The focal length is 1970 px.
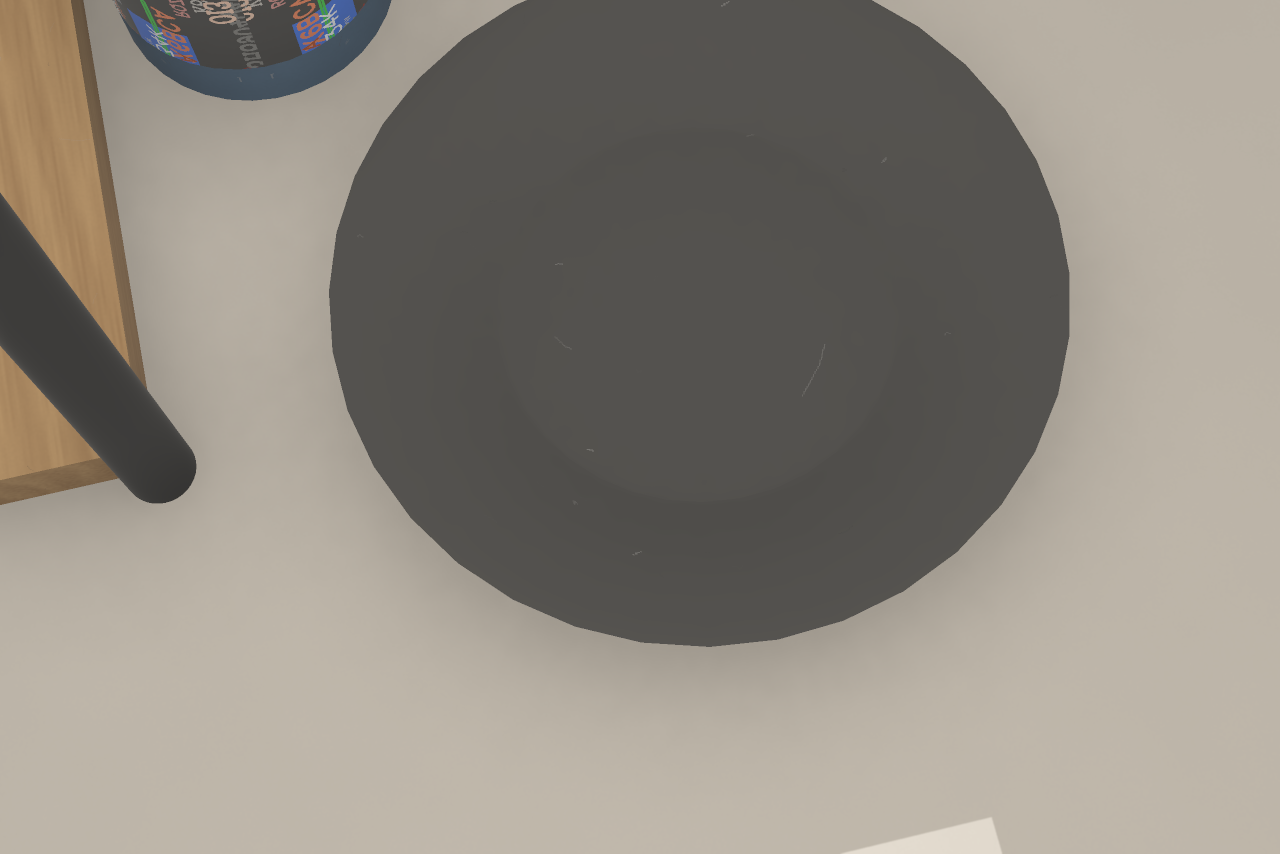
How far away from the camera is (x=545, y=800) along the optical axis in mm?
407

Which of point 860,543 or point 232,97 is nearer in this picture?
point 860,543

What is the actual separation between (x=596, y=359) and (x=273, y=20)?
10.2 centimetres

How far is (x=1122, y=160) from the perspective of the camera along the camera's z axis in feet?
1.48

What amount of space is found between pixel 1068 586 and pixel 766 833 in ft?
0.27

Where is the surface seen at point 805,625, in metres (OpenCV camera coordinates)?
(0.033, 0.040, 0.399)

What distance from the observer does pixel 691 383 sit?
43.2 cm

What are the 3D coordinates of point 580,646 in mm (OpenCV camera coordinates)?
(-13, 46, 418)

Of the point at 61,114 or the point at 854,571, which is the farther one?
the point at 61,114

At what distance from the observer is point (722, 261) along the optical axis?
441mm

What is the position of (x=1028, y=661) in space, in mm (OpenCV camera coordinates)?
(82, 49, 415)

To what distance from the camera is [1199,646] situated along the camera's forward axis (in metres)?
0.42

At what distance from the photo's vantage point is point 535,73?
1.464 ft

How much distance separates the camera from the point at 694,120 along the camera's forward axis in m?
0.45

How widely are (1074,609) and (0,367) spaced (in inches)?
9.27

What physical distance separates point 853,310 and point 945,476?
46 mm

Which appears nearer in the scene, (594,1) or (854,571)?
(854,571)

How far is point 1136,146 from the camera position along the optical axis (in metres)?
0.45

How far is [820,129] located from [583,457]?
0.307 ft

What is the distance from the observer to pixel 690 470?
1.396 ft
